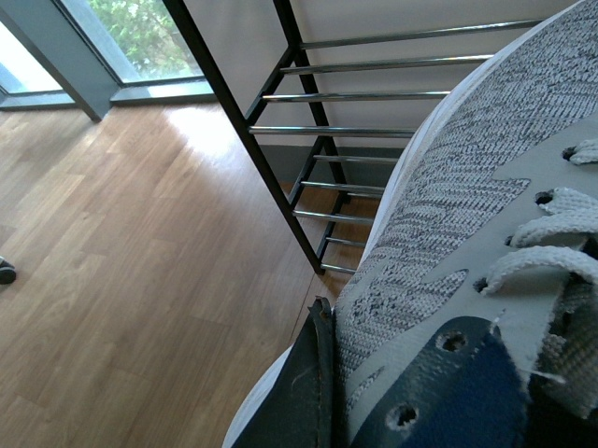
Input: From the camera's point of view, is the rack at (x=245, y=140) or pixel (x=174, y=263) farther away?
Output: Pixel (x=174, y=263)
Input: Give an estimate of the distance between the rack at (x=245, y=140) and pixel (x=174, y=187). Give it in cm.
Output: 64.6 cm
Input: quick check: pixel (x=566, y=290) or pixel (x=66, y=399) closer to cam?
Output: Pixel (x=566, y=290)
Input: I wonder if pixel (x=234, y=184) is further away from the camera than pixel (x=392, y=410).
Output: Yes
